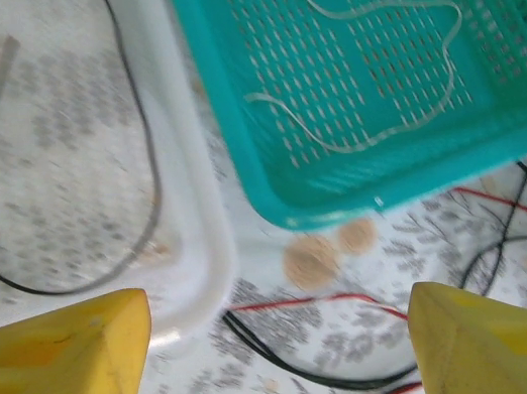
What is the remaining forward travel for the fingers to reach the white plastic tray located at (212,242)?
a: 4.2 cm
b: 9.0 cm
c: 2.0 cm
b
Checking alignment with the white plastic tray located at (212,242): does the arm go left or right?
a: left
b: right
a
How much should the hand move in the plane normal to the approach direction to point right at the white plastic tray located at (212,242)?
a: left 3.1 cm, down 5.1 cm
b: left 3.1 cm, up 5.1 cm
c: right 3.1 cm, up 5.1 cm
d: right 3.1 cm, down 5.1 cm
a
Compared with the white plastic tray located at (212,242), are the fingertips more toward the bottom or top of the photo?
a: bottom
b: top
a
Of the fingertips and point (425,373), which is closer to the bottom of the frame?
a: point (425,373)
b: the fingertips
a
